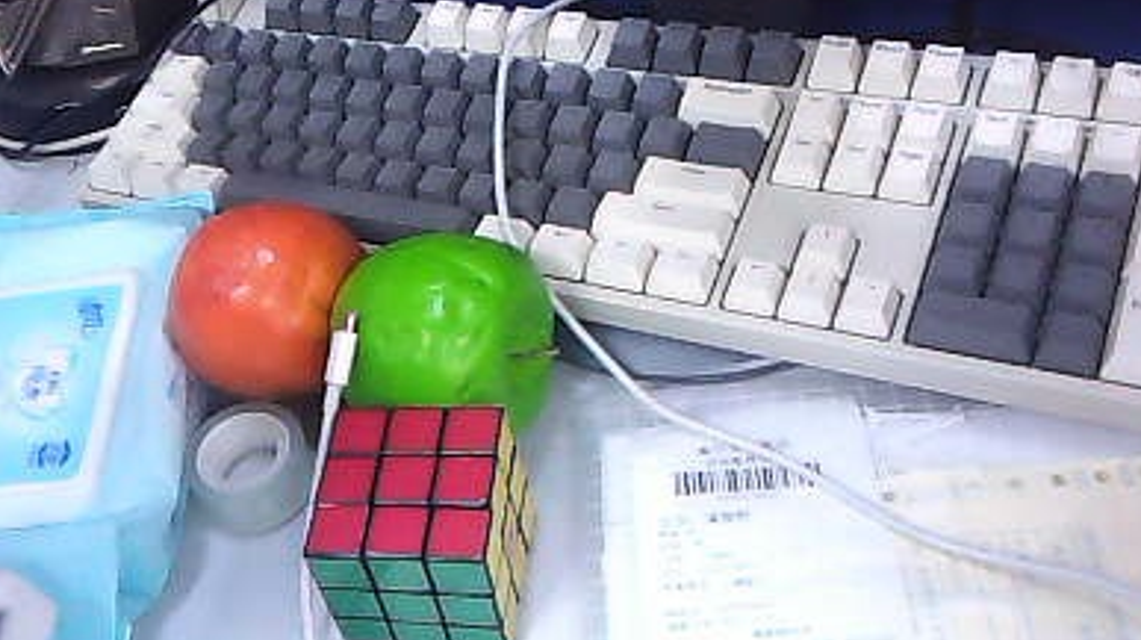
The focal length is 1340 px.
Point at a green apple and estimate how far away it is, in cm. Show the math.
Pixel: (446, 325)
Endpoints: (336, 302), (552, 348)
Span in the image = √((552 − 336)² + (348 − 302)²) = 221 px
Real span ≈ 7.8 cm
Distance from the camera = focal length × real span ÷ span in the image = 1340 × 7.8 ÷ 221 = 47.3 cm
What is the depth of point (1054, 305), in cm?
43.2
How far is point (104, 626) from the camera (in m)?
0.434
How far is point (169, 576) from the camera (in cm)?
48.8
